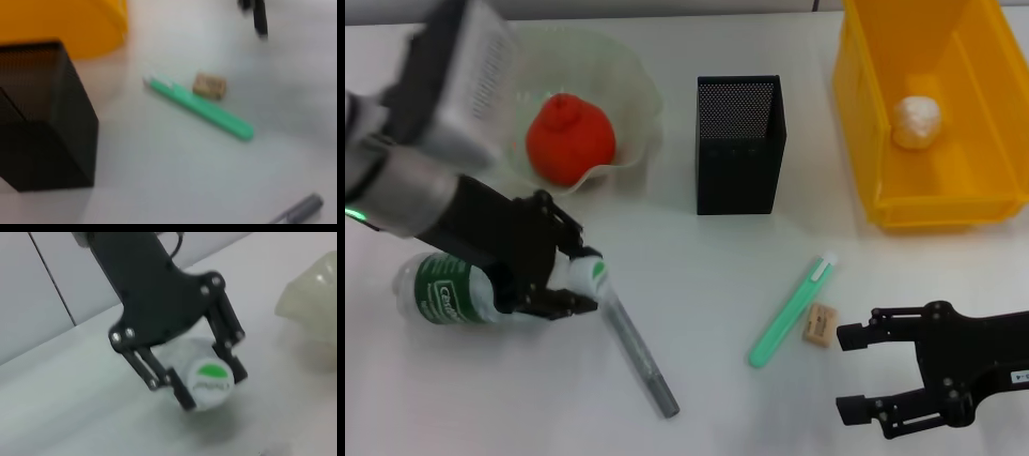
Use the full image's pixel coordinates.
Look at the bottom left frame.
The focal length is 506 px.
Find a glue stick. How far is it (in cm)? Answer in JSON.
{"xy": [210, 385], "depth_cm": 38.5}
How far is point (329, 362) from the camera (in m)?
0.454
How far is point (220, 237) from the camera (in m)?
0.900
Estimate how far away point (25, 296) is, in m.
0.832
